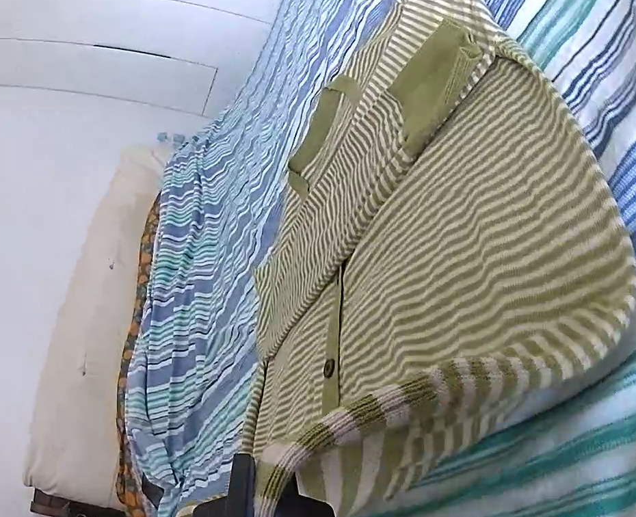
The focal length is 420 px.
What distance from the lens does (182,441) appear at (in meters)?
0.883

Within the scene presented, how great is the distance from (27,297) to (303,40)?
146.7 cm

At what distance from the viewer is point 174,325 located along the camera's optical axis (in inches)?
44.51

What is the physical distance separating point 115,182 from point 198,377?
1.274 m

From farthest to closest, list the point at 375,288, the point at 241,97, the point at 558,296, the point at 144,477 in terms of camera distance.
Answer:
the point at 241,97 → the point at 144,477 → the point at 375,288 → the point at 558,296

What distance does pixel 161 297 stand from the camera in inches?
47.73

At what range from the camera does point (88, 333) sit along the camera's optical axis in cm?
129.3

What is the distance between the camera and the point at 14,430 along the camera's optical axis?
113.5cm

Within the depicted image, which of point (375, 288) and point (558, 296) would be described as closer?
point (558, 296)

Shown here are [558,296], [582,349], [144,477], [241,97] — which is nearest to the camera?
[582,349]

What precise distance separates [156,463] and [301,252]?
753mm

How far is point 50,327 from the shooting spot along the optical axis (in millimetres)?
1432

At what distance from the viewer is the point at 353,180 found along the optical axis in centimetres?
38.5

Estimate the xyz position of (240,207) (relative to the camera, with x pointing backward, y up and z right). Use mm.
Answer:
(-1019, 128, -186)

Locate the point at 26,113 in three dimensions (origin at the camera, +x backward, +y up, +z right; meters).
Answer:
(-2.075, 1.030, -1.731)

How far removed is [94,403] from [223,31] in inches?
81.57

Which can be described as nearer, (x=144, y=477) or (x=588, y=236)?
(x=588, y=236)

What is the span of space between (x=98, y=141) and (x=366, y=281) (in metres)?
2.367

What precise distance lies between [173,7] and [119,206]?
1.273 meters

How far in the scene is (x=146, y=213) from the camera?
5.391 ft

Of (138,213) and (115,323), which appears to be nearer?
(115,323)

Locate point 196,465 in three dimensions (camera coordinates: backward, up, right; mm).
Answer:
(-755, -417, -244)

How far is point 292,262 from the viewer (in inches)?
19.86
